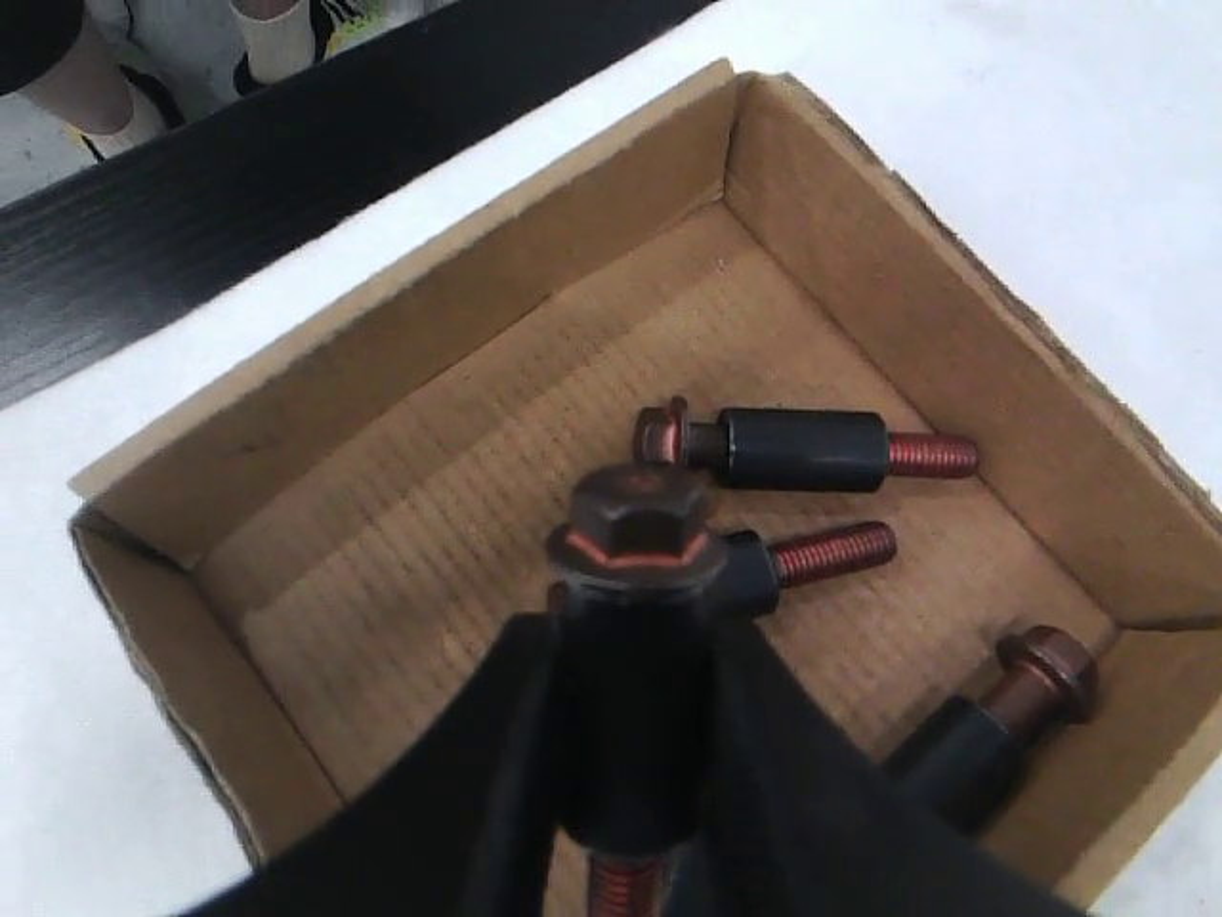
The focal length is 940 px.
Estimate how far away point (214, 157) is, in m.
0.227
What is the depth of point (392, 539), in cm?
19.9
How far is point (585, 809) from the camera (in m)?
0.105
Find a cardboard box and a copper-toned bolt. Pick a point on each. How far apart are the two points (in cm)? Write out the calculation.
Cardboard box: pixel (312, 545), depth ≈ 19.7 cm
Copper-toned bolt: pixel (757, 447), depth ≈ 19.7 cm
Gap across the image ≈ 9.5 cm
Depth gap = 19.7 − 19.7 = 0.0 cm
Straight-line distance = √(gap across the image² + depth gap²) = √(9.5² + 0.0²) = 9.5 cm
